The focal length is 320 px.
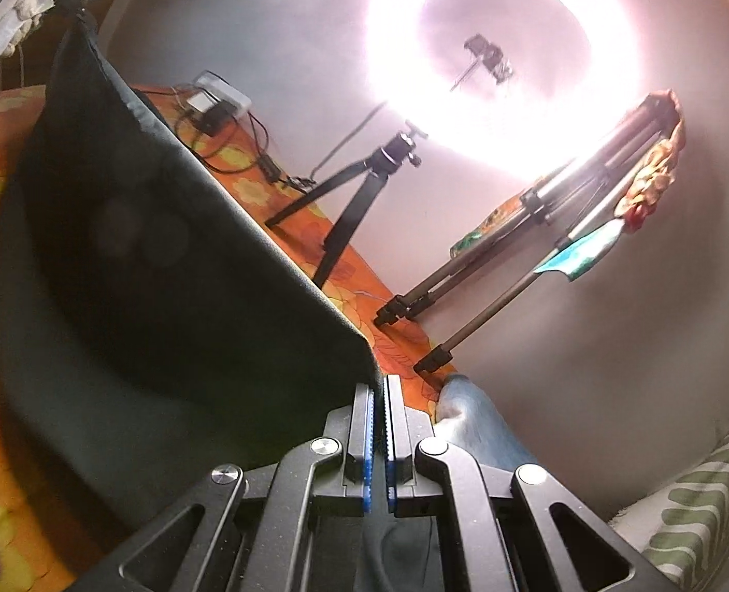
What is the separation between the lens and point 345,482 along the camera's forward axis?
0.220ft

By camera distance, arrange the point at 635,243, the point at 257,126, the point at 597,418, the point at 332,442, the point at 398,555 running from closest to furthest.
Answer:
1. the point at 332,442
2. the point at 398,555
3. the point at 635,243
4. the point at 597,418
5. the point at 257,126

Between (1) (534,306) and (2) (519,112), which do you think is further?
(1) (534,306)

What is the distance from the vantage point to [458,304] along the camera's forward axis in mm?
466

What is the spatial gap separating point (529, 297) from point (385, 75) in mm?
380

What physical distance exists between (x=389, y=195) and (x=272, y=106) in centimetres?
29.1

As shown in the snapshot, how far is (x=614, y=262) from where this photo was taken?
34.7cm

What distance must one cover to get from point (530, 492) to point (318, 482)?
1.96 inches

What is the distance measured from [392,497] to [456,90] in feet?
1.404

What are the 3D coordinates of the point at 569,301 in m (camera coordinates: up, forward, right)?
(-0.007, 0.394, 0.298)

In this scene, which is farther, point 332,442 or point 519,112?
point 519,112

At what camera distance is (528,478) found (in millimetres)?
58

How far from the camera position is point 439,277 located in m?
0.388

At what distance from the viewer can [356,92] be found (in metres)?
0.415

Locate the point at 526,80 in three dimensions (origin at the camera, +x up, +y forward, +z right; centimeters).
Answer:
(27.3, 29.3, 20.1)

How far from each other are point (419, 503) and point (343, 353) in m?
0.069

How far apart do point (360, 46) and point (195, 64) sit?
0.483 meters

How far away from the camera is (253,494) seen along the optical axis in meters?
0.061

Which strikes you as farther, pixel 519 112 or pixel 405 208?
pixel 405 208

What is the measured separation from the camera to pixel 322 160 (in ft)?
1.620

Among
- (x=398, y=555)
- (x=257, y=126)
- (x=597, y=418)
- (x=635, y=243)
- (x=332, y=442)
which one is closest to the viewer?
(x=332, y=442)

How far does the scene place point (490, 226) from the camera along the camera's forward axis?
0.368 metres

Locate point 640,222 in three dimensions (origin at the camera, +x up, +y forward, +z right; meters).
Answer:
(0.083, 0.244, 0.303)
